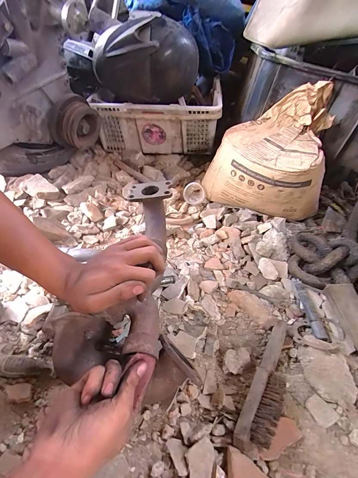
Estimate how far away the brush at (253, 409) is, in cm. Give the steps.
Edge pixels: (286, 323), (241, 451)
Actual span across the line of sight ≈ 22.8 cm
Apparent span = √((286 - 241)² + (451 - 323)²) = 136 px
Focal length ≈ 250 px
Distance = focal length × actual span / apparent span = 250 × 22.8 / 136 = 41.9 cm
